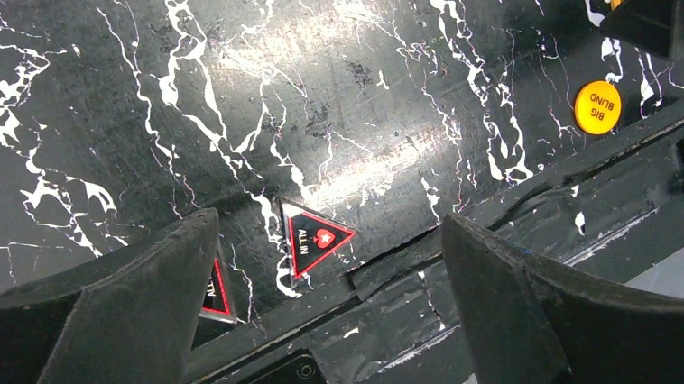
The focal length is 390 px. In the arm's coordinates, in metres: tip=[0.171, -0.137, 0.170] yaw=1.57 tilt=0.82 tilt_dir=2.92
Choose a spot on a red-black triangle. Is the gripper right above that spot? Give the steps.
Red-black triangle: at (316, 234)
Spot straight below the gripper: (282, 178)
Error right in the picture: about 0.025 m
Error up in the picture: about -0.045 m
Picture right, in the arm's axes = (cos(yaw), sin(yaw)) = (cos(1.57), sin(1.57)) = (0.001, 1.000)
Picture up, in the arm's axes = (-sin(yaw), cos(yaw)) = (-1.000, 0.001)
Move = error right * picture right + error up * picture up = 0.025 * (0.001, 1.000) + (-0.045) * (-1.000, 0.001) = (0.045, 0.025) m
New position = tip + move = (0.171, -0.137) + (0.045, 0.025) = (0.216, -0.112) m
Length of the move = sqrt(0.045^2 + 0.025^2) = 0.051 m
Lined up (within 0.02 m)? 0.051 >= 0.02, so no
